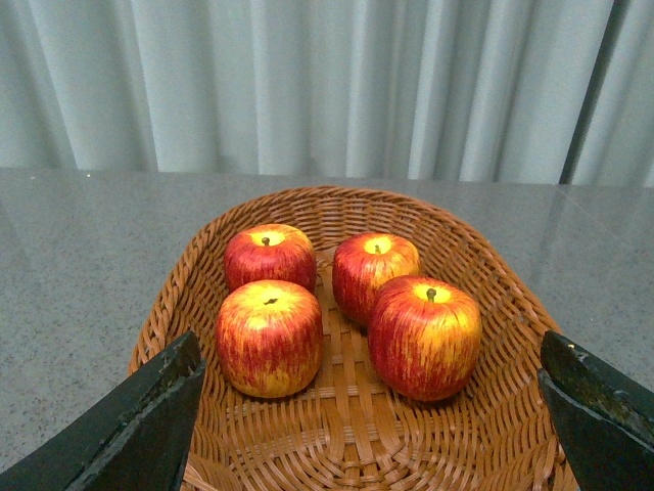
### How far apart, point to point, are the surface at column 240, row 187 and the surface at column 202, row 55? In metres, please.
~0.201 m

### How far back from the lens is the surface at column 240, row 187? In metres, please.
~0.604 m

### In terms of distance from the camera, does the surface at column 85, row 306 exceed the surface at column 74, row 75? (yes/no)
no

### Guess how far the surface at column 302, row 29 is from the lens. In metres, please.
~0.572 m

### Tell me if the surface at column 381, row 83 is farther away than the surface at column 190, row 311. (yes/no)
yes

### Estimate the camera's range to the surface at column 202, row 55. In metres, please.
~0.595 m

